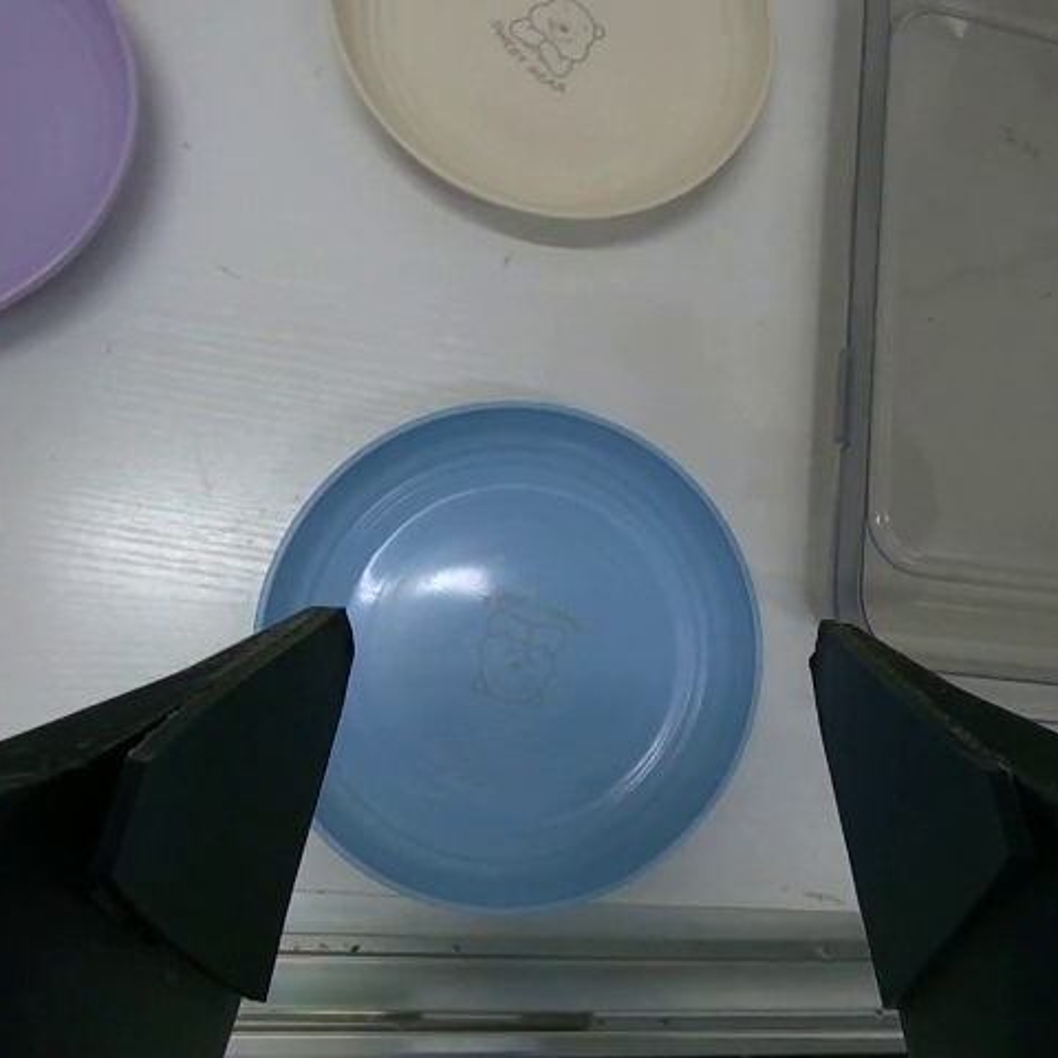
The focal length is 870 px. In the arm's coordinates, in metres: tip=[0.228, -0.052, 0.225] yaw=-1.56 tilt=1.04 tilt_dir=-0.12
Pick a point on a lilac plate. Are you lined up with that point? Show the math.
Lilac plate: pixel (20, 87)
Where the gripper would land if lowered vertically: (483, 650)
Gap right in the picture ≈ -0.191 m
Gap up in the picture ≈ 0.220 m
Picture right, in the arm's axes = (cos(yaw), sin(yaw)) = (cos(-1.56), sin(-1.56)) = (0.011, -1.000)
Picture up, in the arm's axes = (-sin(yaw), cos(yaw)) = (1.000, 0.011)
Move = gap right × picture right + gap up × picture up = -0.191 × (0.011, -1.000) + 0.220 × (1.000, 0.011) = (0.218, 0.193) m
New position = tip + move = (0.228, -0.052) + (0.218, 0.193) = (0.446, 0.141) m
Length of the move = √(0.218² + 0.193²) = 0.291 m
Lined up (within 0.02 m)? 0.291 ≥ 0.02, so no
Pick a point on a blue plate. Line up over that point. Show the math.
Blue plate: pixel (545, 589)
Where the gripper would land if lowered vertically: (483, 650)
Gap right in the picture ≈ 0.024 m
Gap up in the picture ≈ 0.026 m
Picture right, in the arm's axes = (cos(yaw), sin(yaw)) = (cos(-1.56), sin(-1.56)) = (0.011, -1.000)
Picture up, in the arm's axes = (-sin(yaw), cos(yaw)) = (1.000, 0.011)
Move = gap right × picture right + gap up × picture up = 0.024 × (0.011, -1.000) + 0.026 × (1.000, 0.011) = (0.026, -0.024) m
New position = tip + move = (0.228, -0.052) + (0.026, -0.024) = (0.254, -0.076) m
Length of the move = √(0.026² + (-0.024)²) = 0.035 m
Already lined up (within 0.02 m)? 0.035 ≥ 0.02, so no
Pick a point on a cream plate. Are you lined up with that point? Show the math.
Cream plate: pixel (558, 109)
Where the gripper would land if lowered vertically: (483, 650)
Gap right in the picture ≈ 0.026 m
Gap up in the picture ≈ 0.244 m
Picture right, in the arm's axes = (cos(yaw), sin(yaw)) = (cos(-1.56), sin(-1.56)) = (0.011, -1.000)
Picture up, in the arm's axes = (-sin(yaw), cos(yaw)) = (1.000, 0.011)
Move = gap right × picture right + gap up × picture up = 0.026 × (0.011, -1.000) + 0.244 × (1.000, 0.011) = (0.244, -0.023) m
New position = tip + move = (0.228, -0.052) + (0.244, -0.023) = (0.472, -0.075) m
Length of the move = √(0.244² + (-0.023)²) = 0.245 m
Lined up (within 0.02 m)? 0.245 ≥ 0.02, so no
